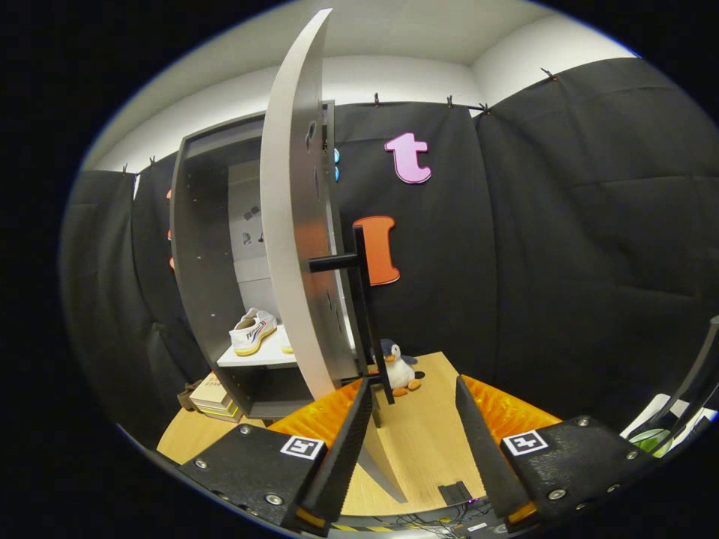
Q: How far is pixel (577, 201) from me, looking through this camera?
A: About 53.5cm from the camera.
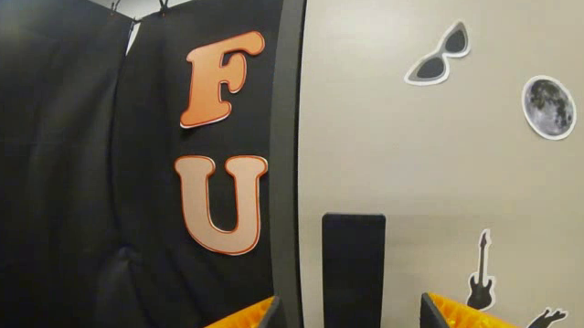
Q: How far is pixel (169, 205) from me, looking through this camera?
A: About 84.3cm from the camera.
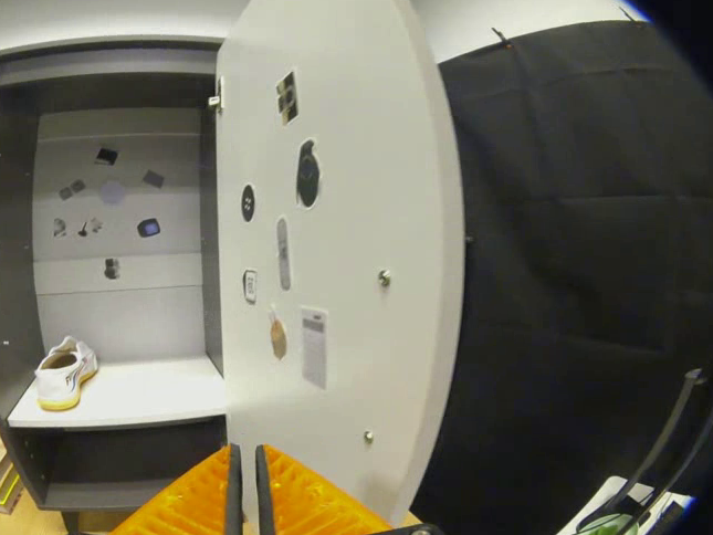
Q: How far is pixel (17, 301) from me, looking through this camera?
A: About 38.6cm from the camera.
